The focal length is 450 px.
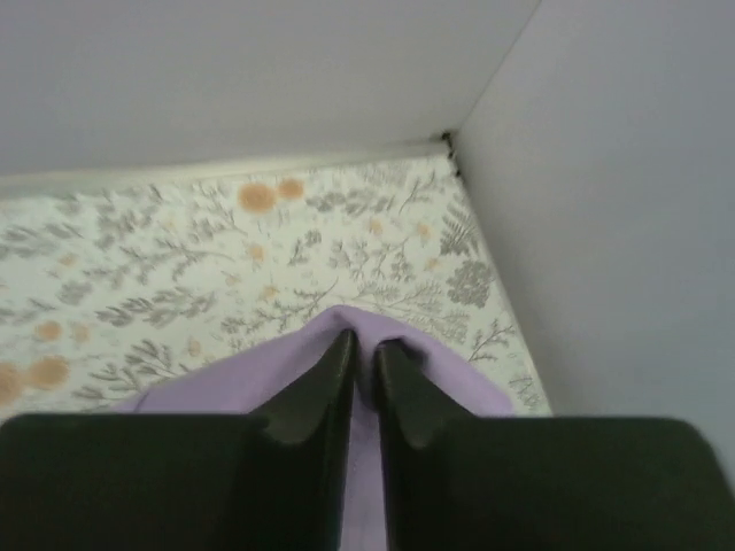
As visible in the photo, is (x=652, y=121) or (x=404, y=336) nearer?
(x=404, y=336)

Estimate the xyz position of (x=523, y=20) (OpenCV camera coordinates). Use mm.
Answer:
(159, -267, 457)

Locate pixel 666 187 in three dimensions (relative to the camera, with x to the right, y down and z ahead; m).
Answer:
(0.240, -0.075, 0.358)

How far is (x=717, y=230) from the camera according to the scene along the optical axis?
0.33 meters

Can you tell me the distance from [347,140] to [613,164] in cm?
29.9

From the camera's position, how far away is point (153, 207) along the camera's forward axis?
48.2 cm

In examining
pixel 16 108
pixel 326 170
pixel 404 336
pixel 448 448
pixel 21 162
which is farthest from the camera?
pixel 326 170

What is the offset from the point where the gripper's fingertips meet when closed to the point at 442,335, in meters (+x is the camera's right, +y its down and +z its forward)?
(0.084, 0.042, 0.352)

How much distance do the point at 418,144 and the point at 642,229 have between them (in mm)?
310

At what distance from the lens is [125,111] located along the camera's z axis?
418 millimetres

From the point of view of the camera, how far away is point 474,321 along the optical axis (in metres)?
0.52

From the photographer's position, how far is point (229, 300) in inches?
18.20

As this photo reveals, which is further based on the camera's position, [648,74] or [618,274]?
[618,274]

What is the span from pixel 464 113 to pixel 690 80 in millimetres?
282

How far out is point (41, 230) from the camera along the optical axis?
44.5 centimetres

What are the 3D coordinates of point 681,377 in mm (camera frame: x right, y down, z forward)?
(264, 81, 375)

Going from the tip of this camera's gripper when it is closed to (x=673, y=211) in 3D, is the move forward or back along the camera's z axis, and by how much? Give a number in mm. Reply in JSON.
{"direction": "forward", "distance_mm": 207}

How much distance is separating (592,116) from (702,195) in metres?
0.12

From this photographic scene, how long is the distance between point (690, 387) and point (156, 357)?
47.0cm

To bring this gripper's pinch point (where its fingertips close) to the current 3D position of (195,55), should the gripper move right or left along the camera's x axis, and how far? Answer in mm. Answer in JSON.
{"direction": "left", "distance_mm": 147}

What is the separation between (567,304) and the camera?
48.0 cm

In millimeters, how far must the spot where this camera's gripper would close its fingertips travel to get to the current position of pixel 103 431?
117

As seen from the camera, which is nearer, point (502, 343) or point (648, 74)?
point (648, 74)

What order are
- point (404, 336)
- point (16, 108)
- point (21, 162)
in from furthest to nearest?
1. point (21, 162)
2. point (16, 108)
3. point (404, 336)

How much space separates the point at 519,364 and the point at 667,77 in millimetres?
307

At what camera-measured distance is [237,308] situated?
46.1cm

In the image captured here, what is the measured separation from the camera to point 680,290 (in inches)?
14.29
